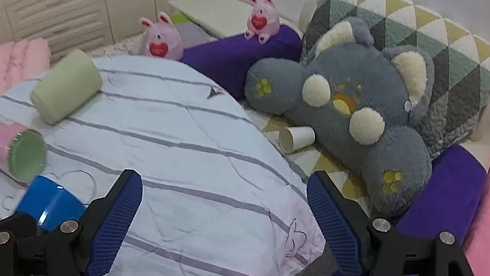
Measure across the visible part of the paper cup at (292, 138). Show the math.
Real size ≈ 10.6 cm
Endpoints: (279, 143), (314, 131)
Size in pixels = √((314 - 279)² + (143 - 131)²) = 37 px
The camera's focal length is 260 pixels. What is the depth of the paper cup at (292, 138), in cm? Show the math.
Depth = focal length × real size / size in pixels = 260 × 10.6 / 37 = 74.5 cm
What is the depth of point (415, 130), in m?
0.512
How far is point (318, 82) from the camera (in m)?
0.685
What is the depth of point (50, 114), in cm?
30.8
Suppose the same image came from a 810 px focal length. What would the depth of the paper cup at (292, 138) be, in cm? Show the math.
Depth = focal length × real size / size in pixels = 810 × 10.6 / 37 = 232.1 cm
